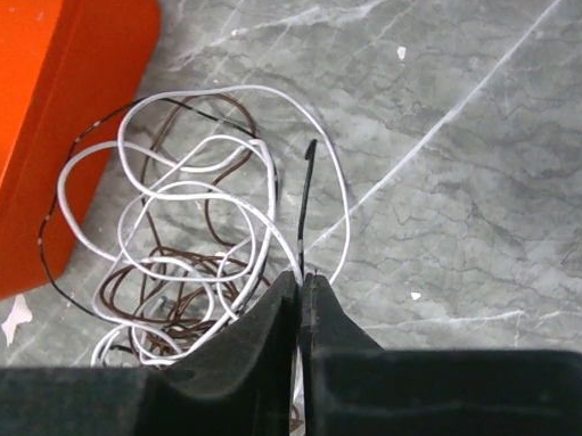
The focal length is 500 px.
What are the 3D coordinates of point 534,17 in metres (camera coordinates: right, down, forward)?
(0.097, -0.080, 0.190)

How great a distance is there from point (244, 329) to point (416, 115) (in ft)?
0.48

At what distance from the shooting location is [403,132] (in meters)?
0.21

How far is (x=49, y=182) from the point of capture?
0.24 meters

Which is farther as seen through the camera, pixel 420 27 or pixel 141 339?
pixel 141 339

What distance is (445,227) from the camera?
21.5 cm

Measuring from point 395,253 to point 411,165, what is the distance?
0.04 meters

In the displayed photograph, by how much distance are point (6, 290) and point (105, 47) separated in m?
0.13

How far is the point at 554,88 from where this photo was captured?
192 millimetres

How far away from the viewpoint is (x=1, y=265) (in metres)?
0.24

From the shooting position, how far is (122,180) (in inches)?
10.58

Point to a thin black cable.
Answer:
(303, 207)

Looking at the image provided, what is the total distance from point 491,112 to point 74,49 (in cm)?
17.4

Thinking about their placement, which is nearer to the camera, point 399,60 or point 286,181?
point 399,60

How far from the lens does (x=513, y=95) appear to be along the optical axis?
0.20 metres

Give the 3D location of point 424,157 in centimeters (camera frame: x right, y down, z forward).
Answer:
(5.8, -2.6, 21.3)

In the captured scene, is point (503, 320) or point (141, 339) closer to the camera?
point (503, 320)

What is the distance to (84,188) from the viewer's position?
0.872ft
